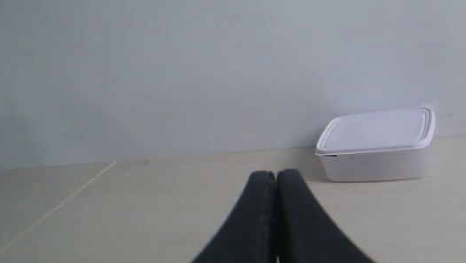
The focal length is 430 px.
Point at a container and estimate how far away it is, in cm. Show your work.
Location: (376, 146)
Opposite edges: (315, 152), (431, 141)
Span in the image = sqrt((431 - 315)**2 + (152 - 141)**2) = 117 px
True span ~ 18.5 cm
Depth = focal length * true span / span in the image = 430 * 18.5 / 117 = 68.0 cm
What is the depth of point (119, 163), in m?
1.133
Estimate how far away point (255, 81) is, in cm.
87.1
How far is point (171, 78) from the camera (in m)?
0.952
